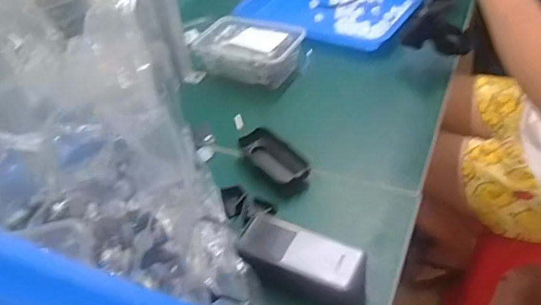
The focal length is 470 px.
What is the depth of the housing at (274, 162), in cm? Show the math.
Opposite edges: (249, 133), (305, 189)
Real size ≈ 10.7 cm
Size in the image = √((305 − 249)² + (189 − 133)²) = 79 px
Distance from the camera = focal length × real size ÷ size in the image = 470 × 10.7 ÷ 79 = 63.7 cm
